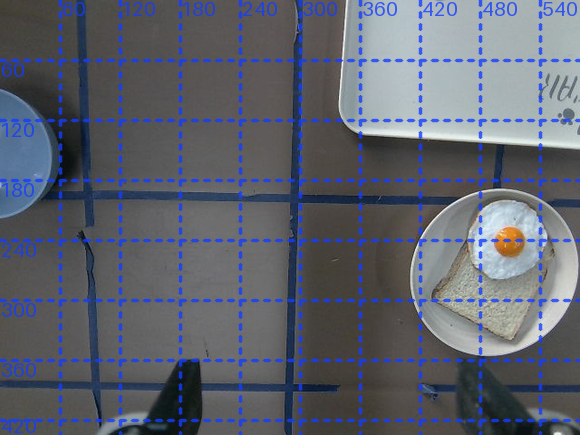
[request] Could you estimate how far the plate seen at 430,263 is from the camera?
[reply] The camera is 19.7 in from the plate seen at 430,263.
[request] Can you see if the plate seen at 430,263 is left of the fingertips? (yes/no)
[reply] no
